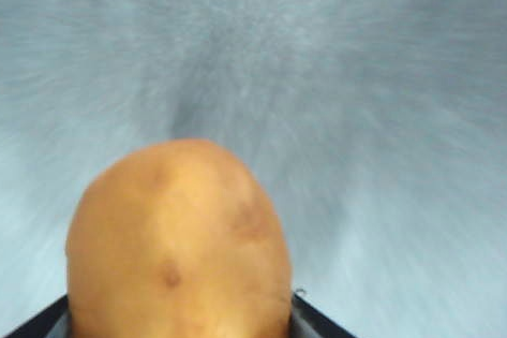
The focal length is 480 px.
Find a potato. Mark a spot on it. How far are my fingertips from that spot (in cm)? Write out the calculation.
Where the fingertips would meet: at (182, 306), depth ~ 13.4 cm
Potato: at (180, 265), depth ~ 9.8 cm
Ahead = object depth - fingertip depth = 9.8 - 13.4 = -3.6 cm
Right of the fingertips ~ 0.0 cm
Down from the fingertips ~ -1.5 cm
Distance = sqrt(ahead**2 + right**2 + down**2) = sqrt((-3.6)**2 + 0.0**2 + (-1.5)**2) = 3.9 cm
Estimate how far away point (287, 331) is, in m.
0.119
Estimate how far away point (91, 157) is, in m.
0.193
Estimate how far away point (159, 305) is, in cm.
9.8
